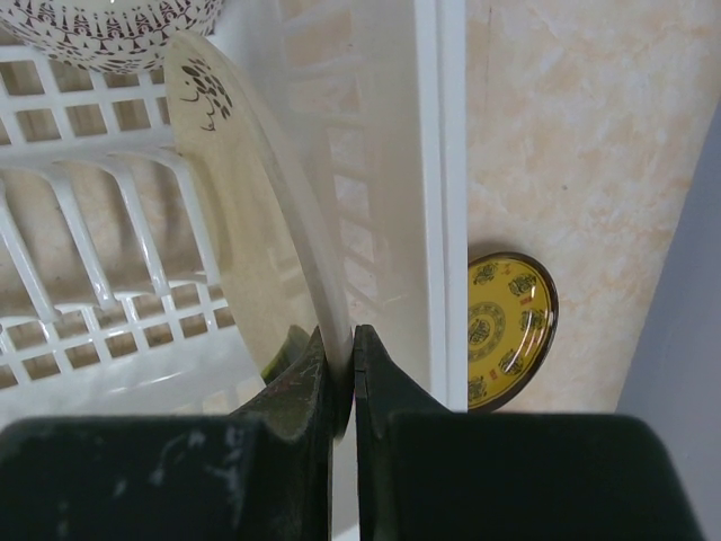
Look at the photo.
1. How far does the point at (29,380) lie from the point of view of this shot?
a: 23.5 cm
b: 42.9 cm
a
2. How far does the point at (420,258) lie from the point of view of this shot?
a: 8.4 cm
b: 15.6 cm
b
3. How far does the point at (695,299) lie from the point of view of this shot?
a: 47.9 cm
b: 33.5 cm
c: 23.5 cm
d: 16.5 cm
a
